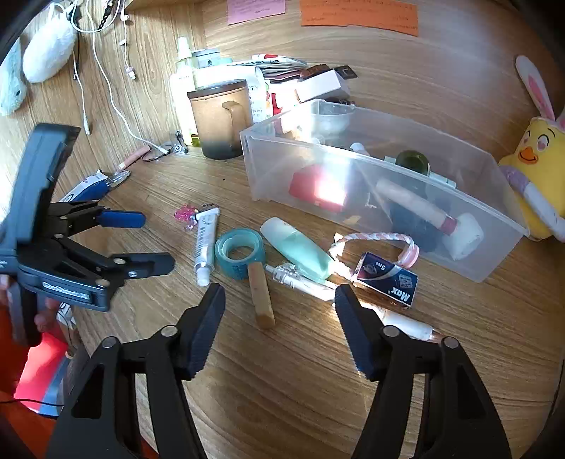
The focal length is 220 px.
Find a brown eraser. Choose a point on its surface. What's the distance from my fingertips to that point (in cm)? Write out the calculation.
Where the fingertips would meet: pixel (279, 294), depth ~ 12.9 cm
Brown eraser: pixel (257, 281), depth ~ 13.5 cm
Forward = object depth - fingertip depth = 13.5 - 12.9 = 0.6 cm
Right of the fingertips ~ -1.4 cm
Down from the fingertips ~ -0.7 cm
Distance = sqrt(forward**2 + right**2 + down**2) = sqrt(0.6**2 + (-1.4)**2 + (-0.7)**2) = 1.7 cm
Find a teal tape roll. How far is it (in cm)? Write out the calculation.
Pixel: (236, 238)
Edge pixels: (219, 264), (263, 242)
Size in pixels = sqrt((263 - 219)**2 + (264 - 242)**2) = 49 px
True size ~ 3.7 cm
Distance = focal length * true size / size in pixels = 220 * 3.7 / 49 = 16.6 cm
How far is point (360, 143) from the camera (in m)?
0.27
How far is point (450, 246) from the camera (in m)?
0.13
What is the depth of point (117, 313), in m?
0.14
